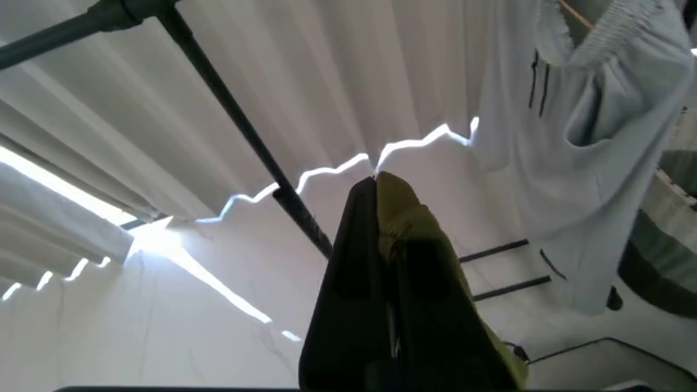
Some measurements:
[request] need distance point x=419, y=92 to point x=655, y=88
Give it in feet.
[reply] 3.5 ft
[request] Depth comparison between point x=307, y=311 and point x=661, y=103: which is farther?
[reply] point x=307, y=311
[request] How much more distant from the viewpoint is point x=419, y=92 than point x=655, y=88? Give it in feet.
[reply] 3.4 ft
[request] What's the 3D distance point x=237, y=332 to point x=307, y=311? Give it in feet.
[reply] 1.0 ft
